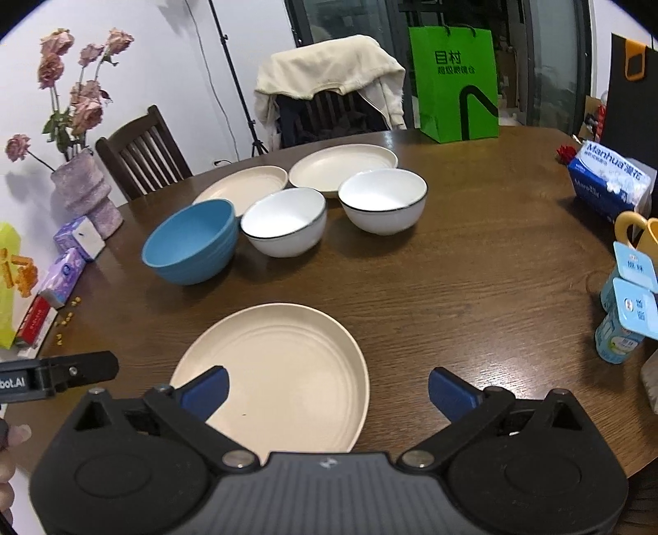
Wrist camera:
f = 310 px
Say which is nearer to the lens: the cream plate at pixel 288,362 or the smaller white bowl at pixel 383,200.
The cream plate
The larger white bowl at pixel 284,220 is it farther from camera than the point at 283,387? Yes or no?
Yes
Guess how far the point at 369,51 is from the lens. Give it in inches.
40.5 in
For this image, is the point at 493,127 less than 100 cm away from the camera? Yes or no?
Yes
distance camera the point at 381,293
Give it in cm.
34.4 cm
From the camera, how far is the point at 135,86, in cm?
84.7 cm
